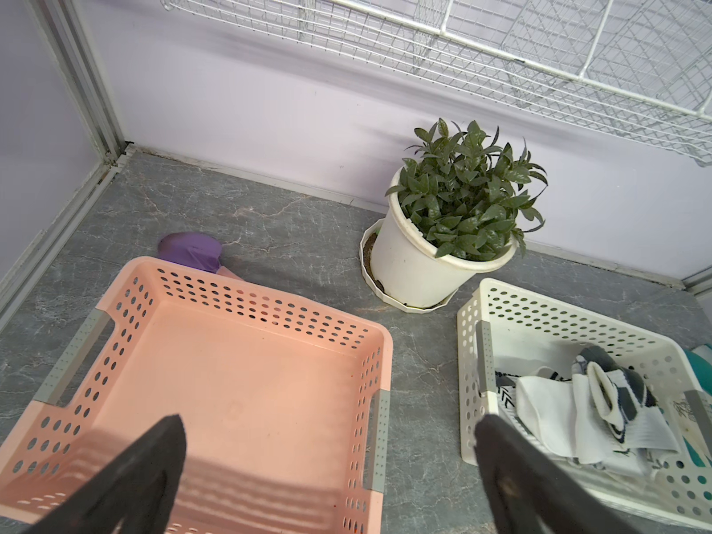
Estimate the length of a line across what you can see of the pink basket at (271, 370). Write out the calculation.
Real span ≈ 30.5 cm
Edge pixels: (41, 386), (388, 413)
Apparent span = √((388 − 41)² + (413 − 386)²) = 348 px
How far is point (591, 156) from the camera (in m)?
0.46
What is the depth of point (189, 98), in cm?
46.8
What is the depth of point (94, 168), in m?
0.52
